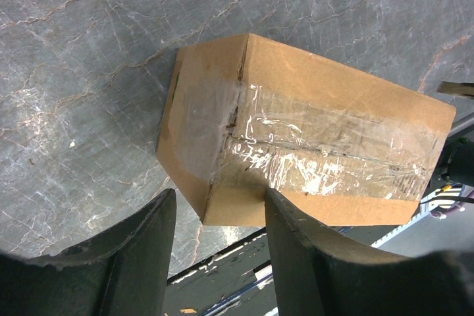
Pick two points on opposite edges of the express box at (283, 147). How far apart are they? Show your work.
Real span ≈ 20.6 cm
Endpoints: (164, 108), (423, 193)
Span in the image = √((423 - 164)² + (193 - 108)²) = 273 px
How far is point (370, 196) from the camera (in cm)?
18.8
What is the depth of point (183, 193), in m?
0.171
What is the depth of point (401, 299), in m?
0.042
